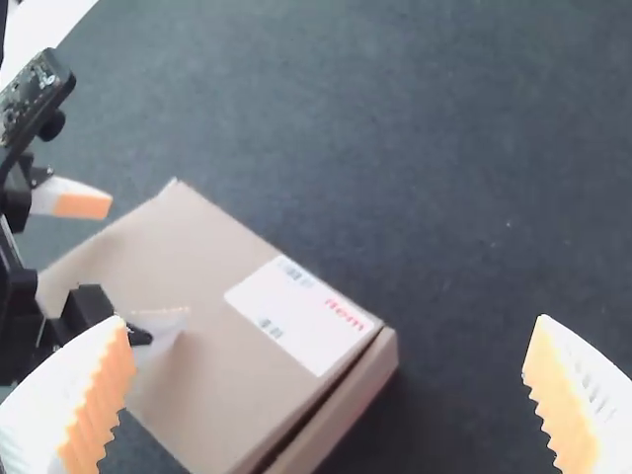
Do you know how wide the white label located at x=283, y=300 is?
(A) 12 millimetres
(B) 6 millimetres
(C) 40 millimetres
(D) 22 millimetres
C
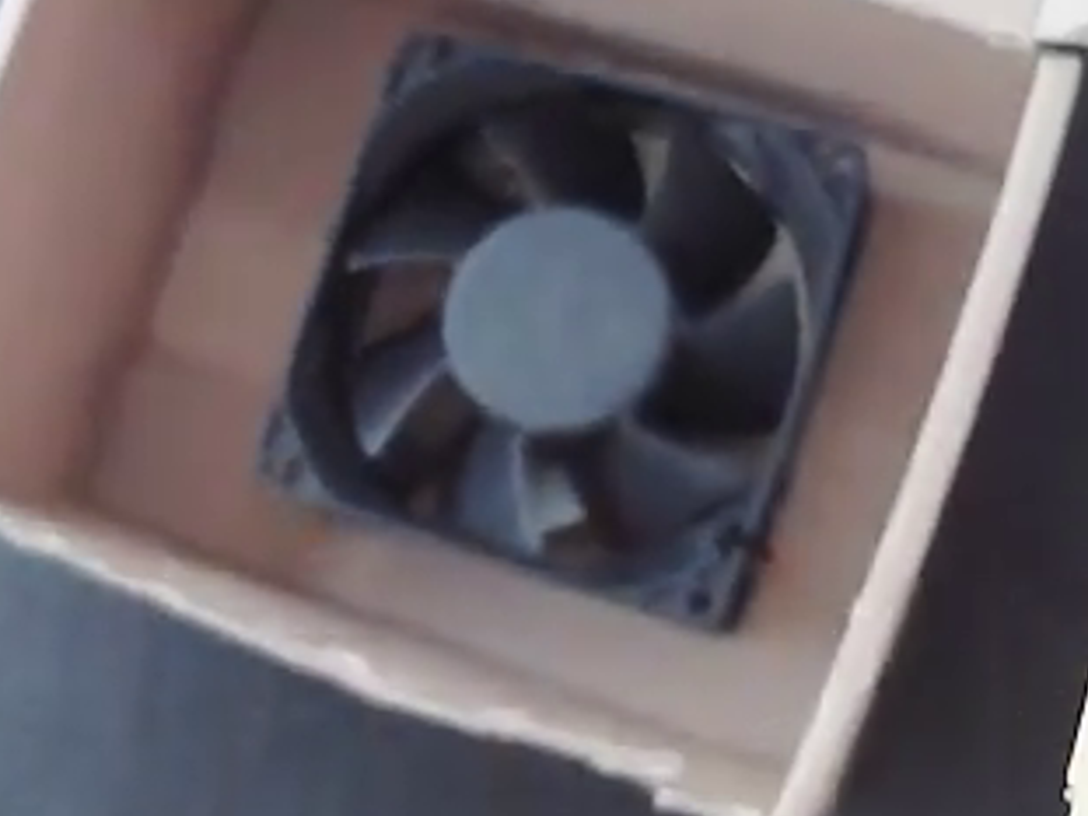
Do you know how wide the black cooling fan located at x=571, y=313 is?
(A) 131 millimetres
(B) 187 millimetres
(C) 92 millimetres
C
